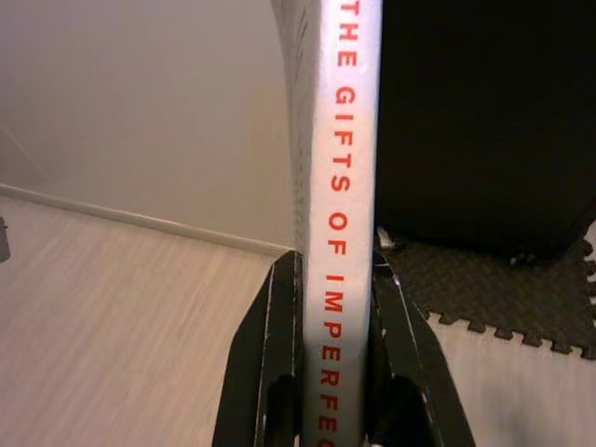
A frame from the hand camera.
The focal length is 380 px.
Input: Compute the depth of the book at (335, 169) in camera coordinates.
[A] 14.8 cm
[B] 6.8 cm
Output: [B]
Input: how far away is point (198, 267) from the camera in this shot
[A] 97.0 cm
[B] 52.2 cm
Output: [A]
Input: What's the distance from my viewpoint to point (375, 41)?
[A] 7.0 cm
[B] 13.8 cm
[C] 53.3 cm
[D] 27.1 cm
Output: [A]
Input: closer one? point (405, 245) / point (324, 205)
[A] point (405, 245)
[B] point (324, 205)
Output: [B]
